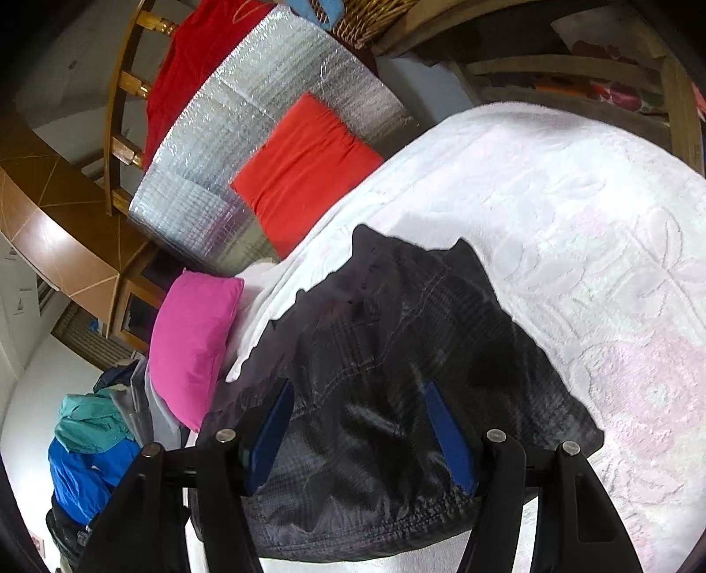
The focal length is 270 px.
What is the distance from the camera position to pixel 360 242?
0.941ft

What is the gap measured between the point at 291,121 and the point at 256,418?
2.595 feet

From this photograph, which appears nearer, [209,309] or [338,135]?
[209,309]

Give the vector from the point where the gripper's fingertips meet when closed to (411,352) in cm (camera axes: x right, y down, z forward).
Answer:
(3.2, -1.1, 3.3)

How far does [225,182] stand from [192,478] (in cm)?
93.1

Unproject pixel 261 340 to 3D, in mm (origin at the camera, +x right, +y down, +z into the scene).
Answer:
(-153, 48, 416)

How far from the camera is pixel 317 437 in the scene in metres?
0.171

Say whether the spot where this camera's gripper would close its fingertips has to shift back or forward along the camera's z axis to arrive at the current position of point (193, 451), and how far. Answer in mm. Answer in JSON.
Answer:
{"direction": "back", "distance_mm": 60}

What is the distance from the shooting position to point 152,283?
2.644 feet

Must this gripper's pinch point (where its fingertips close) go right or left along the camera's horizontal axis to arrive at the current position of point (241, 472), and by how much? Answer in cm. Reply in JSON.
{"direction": "left", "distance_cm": 3.5}

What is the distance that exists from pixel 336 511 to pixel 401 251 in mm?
193

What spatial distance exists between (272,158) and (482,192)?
2.060 ft

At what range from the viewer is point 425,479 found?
0.373ft

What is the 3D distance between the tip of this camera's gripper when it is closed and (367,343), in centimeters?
6.5

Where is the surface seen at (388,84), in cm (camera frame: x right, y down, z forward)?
(9.4, -67.0, 59.7)

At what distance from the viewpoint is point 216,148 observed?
2.197ft

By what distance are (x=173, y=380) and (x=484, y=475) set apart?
2.067 feet

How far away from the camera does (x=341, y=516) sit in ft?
0.413

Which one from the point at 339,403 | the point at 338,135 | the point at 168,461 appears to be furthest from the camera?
the point at 338,135

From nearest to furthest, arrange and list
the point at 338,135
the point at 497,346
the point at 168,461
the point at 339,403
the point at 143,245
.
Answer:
the point at 168,461 → the point at 497,346 → the point at 339,403 → the point at 338,135 → the point at 143,245

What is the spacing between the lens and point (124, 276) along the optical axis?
0.703 m

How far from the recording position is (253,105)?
598 mm

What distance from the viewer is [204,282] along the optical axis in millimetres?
531

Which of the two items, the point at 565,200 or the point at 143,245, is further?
the point at 143,245

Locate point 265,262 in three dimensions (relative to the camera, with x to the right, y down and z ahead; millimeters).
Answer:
(-239, -126, 678)

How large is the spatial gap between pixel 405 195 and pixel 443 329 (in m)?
0.285
